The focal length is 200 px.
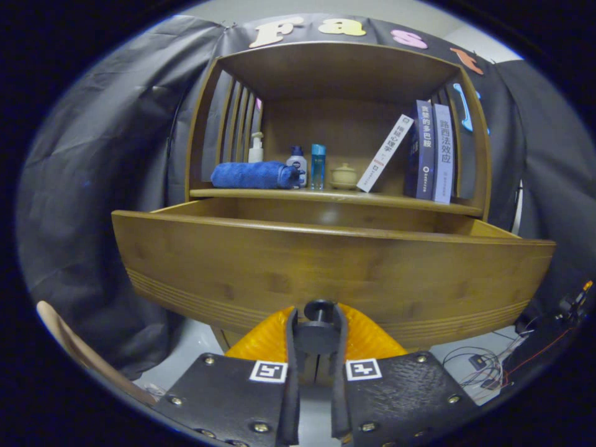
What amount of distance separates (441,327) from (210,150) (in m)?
0.847

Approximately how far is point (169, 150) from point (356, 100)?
28.05 inches

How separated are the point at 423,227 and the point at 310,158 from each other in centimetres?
40.8

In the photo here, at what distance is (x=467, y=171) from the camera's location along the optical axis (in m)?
0.542

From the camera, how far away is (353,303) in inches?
5.33

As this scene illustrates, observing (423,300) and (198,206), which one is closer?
(423,300)

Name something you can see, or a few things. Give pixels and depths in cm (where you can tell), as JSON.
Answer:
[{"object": "blue bottle", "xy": [318, 164], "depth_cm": 53.3}, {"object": "white pump bottle", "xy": [256, 147], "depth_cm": 54.3}, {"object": "countertop", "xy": [344, 198], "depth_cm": 28.5}, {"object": "cabinet", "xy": [344, 75]}, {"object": "rolled blue towel", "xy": [254, 175], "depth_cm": 36.5}, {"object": "drawer", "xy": [326, 272], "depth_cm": 13.5}]

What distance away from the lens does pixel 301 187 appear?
1.883 feet

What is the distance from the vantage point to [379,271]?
127 mm

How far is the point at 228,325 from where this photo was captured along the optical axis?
165 mm

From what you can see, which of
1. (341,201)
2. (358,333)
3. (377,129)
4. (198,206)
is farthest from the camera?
(377,129)

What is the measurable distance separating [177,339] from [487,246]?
1.015 metres

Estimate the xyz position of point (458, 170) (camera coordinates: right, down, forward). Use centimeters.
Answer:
(32.9, -13.4, 31.2)

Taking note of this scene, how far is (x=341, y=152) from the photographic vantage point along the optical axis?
1.941 ft

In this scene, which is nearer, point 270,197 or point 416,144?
point 270,197

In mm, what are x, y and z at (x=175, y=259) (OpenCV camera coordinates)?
(-116, 36, 164)

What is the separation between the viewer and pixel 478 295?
0.370ft

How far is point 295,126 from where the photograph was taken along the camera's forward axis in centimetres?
60.0
